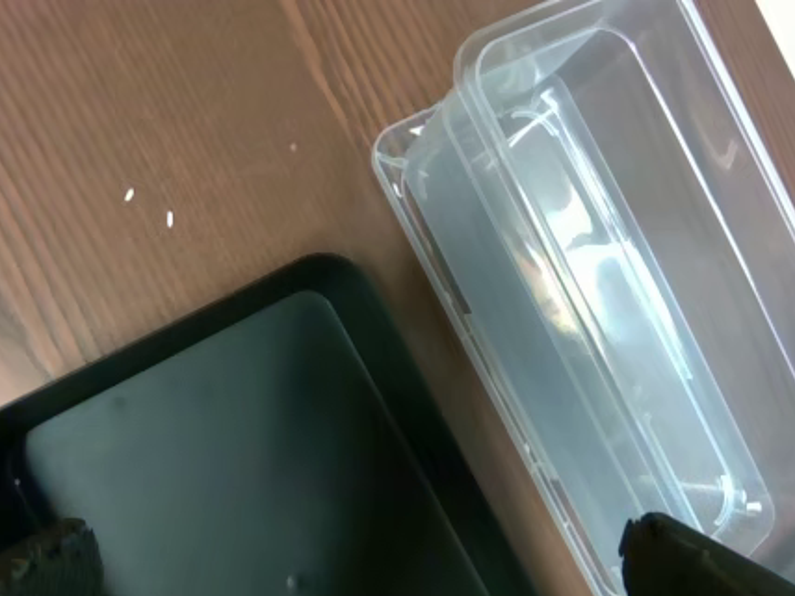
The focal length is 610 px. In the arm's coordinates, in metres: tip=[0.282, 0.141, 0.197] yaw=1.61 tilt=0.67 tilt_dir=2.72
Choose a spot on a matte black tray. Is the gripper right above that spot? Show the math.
Matte black tray: pixel (244, 446)
Where the gripper would land: (212, 459)
Error right in the picture ~ 0.014 m
Error up in the picture ~ 0.006 m
Picture right, in the arm's axes = (cos(yaw), sin(yaw)) = (cos(1.61), sin(1.61)) = (-0.039, 0.999)
Picture up, in the arm's axes = (-sin(yaw), cos(yaw)) = (-0.999, -0.039)
Move = error right * picture right + error up * picture up = 0.014 * (-0.039, 0.999) + 0.006 * (-0.999, -0.039) = (-0.007, 0.014) m
Target = tip + move = (0.282, 0.141) + (-0.007, 0.014) = (0.275, 0.155) m
Distance to move = sqrt((-0.007)**2 + 0.014**2) = 0.016 m
Lined up (within 0.02 m)? 0.016 < 0.02, so yes
